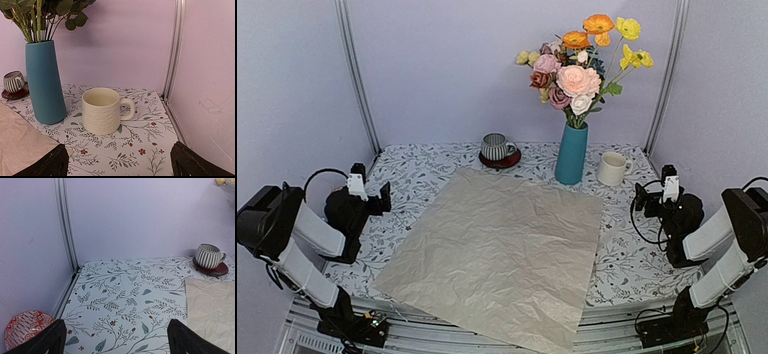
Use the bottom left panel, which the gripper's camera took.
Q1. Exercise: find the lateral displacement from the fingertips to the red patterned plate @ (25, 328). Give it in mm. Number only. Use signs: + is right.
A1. -196

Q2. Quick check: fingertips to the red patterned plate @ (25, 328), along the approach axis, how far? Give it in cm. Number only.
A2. 5.4

